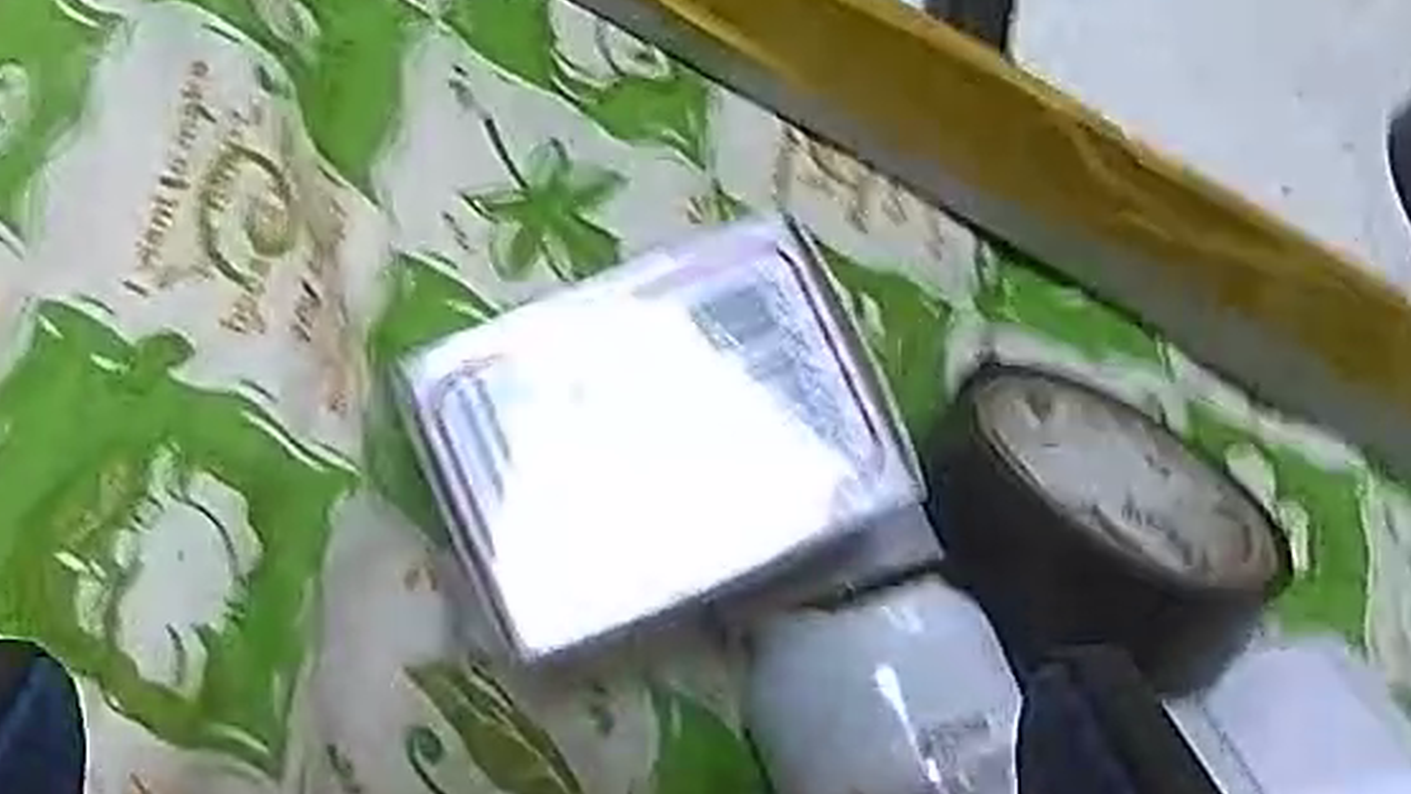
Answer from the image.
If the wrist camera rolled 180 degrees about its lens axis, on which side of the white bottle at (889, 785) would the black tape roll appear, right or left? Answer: left
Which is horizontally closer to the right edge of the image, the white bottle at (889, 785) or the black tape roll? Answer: the black tape roll
